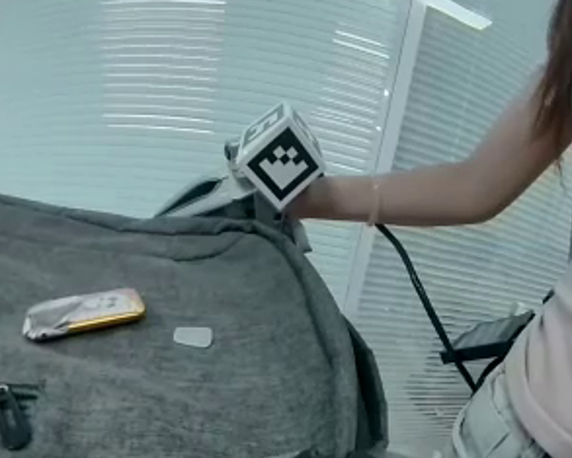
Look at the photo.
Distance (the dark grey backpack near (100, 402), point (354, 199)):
31.5 cm
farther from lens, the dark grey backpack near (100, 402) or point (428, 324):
point (428, 324)
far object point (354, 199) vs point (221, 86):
point (221, 86)
